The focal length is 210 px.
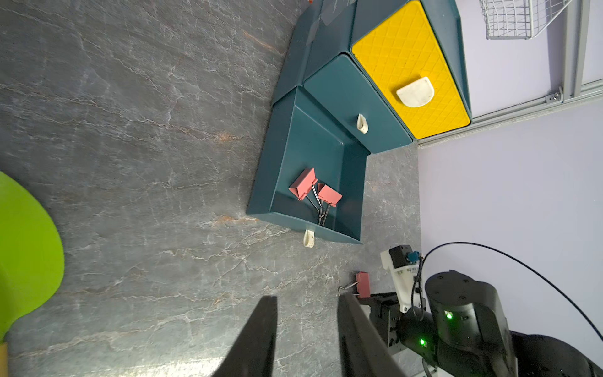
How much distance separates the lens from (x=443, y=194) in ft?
2.437

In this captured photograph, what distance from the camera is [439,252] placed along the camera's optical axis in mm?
698

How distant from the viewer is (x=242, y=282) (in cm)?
27.1

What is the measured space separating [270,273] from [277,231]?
0.184 feet

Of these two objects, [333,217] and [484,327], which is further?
[333,217]

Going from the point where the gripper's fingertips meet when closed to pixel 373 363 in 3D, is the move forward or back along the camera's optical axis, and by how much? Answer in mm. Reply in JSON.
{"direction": "back", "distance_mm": 39}

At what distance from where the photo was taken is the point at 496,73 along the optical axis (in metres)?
0.587

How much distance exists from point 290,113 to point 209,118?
0.104 m

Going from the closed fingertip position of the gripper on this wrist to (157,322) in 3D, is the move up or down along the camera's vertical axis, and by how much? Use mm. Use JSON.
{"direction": "down", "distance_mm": 76}

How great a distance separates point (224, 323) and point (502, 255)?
0.743 metres

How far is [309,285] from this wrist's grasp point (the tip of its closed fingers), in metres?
0.271

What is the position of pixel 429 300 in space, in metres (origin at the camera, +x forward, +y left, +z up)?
(0.235, -0.139, -0.120)

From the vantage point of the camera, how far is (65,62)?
0.618 ft

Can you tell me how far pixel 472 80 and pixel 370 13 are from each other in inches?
23.40

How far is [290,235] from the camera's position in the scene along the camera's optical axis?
1.092ft

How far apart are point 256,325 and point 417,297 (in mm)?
291

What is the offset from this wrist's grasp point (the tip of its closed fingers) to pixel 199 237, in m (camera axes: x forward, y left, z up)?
(0.148, 0.121, -0.006)

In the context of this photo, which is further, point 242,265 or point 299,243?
point 299,243

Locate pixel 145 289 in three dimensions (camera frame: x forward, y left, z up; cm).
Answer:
(20.5, 15.4, -9.5)

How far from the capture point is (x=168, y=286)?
0.715 feet

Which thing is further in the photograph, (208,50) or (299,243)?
(299,243)

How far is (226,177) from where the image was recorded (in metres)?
0.275

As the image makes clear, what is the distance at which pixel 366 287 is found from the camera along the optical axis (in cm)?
42.4

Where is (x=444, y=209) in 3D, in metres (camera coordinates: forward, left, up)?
(0.726, -0.480, -0.078)

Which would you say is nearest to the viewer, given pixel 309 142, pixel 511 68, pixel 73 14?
pixel 73 14

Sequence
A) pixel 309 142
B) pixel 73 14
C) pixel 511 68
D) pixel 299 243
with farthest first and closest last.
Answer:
pixel 511 68 → pixel 309 142 → pixel 299 243 → pixel 73 14

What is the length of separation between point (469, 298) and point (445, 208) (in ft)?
1.959
